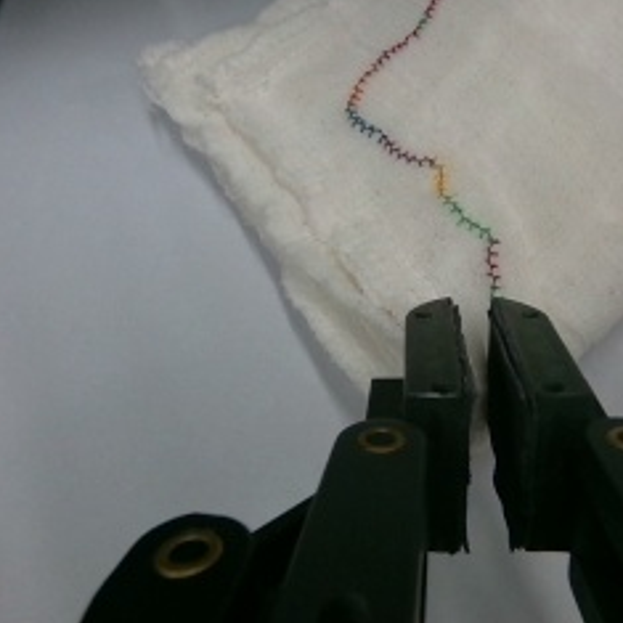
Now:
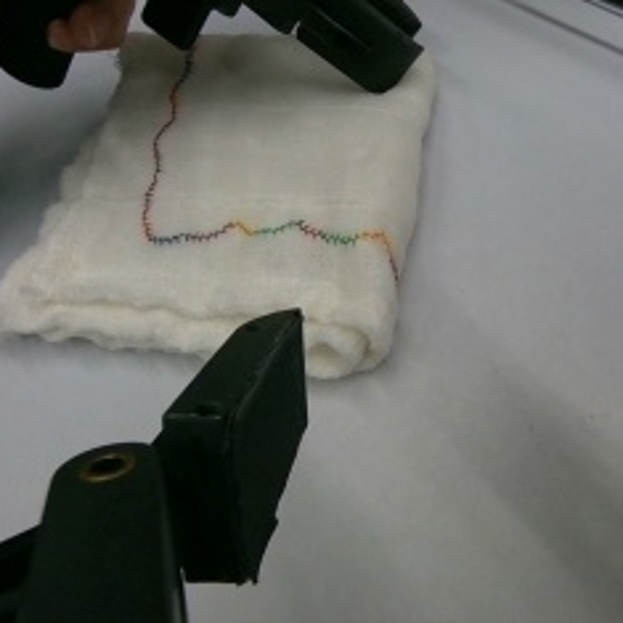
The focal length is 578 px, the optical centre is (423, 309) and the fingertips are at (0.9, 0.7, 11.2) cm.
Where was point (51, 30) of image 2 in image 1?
out of view
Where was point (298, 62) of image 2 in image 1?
out of view
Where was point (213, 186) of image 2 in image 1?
[451, 100]
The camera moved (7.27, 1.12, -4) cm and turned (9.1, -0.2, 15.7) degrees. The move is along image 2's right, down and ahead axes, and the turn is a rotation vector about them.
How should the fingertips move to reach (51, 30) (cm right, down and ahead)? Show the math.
In image 1: out of view, so can't triangulate
Estimated depth ≈ 19.4 cm
Right of the camera ≈ -12.6 cm
Down from the camera ≈ -9.5 cm
Offset = (right, down, depth) - fingertips = (-12.6, -9.5, 19.4) - (0.9, 0.7, 11.2) = (-13.5, -10.2, 8.2) cm
Would the fingertips close on that exact spot? no
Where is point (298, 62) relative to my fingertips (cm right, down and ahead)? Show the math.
In image 1: out of view, so can't triangulate
Estimated depth ≈ 22.7 cm
Right of the camera = (x - centre x) * depth / focal length = (298 - 423) * 22.7 / 578 = -4.9 cm
Down from the camera = (y - centre y) * depth / focal length = (62 - 309) * 22.7 / 578 = -9.7 cm
Offset = (right, down, depth) - fingertips = (-4.9, -9.7, 22.7) - (0.9, 0.7, 11.2) = (-5.8, -10.4, 11.5) cm
Would the fingertips close on that exact spot? no
